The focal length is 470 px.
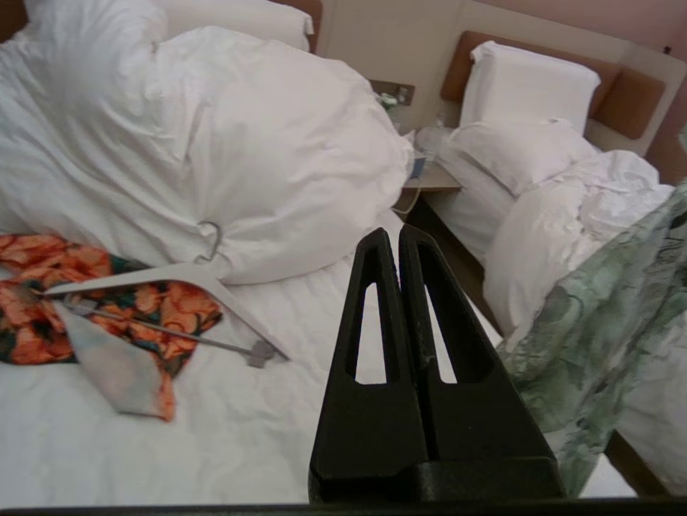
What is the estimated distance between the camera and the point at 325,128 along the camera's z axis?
1.061 metres

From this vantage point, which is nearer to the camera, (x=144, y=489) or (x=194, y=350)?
(x=144, y=489)

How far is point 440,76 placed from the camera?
2027 millimetres

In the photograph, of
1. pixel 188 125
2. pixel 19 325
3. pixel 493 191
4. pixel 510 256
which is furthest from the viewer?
pixel 493 191

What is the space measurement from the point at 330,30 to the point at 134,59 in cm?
104.0

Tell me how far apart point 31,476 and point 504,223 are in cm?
140.2

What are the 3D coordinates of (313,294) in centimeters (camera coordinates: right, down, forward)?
(-6.8, 8.3, 102.5)

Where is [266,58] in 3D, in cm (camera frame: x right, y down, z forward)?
(-17.4, -44.9, 105.2)

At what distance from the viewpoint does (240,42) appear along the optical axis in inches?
41.29

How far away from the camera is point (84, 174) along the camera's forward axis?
888mm

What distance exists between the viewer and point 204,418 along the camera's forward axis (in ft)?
2.418

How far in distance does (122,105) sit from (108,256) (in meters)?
0.280

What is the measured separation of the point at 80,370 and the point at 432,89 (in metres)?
1.795

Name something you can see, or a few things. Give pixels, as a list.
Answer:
- wide white hanger [181,276]

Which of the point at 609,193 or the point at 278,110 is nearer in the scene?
the point at 278,110

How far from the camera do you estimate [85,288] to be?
832mm

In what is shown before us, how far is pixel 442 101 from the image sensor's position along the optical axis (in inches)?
82.81

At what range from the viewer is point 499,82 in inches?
77.16
